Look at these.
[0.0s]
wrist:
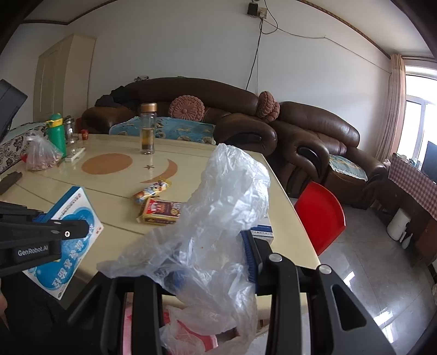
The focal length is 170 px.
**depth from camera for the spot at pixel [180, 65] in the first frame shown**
about 1.660 meters

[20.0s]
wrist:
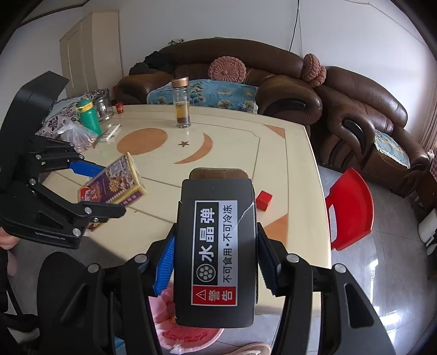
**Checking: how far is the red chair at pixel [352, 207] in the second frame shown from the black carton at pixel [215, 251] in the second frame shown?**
about 0.560 meters

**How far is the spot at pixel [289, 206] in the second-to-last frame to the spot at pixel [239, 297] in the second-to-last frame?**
about 0.429 meters

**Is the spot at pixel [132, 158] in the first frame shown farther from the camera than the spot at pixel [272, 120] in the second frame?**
no

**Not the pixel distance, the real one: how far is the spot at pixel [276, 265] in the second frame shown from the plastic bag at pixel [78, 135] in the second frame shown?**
about 0.782 meters

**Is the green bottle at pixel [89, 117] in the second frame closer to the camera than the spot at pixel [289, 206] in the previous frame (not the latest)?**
no

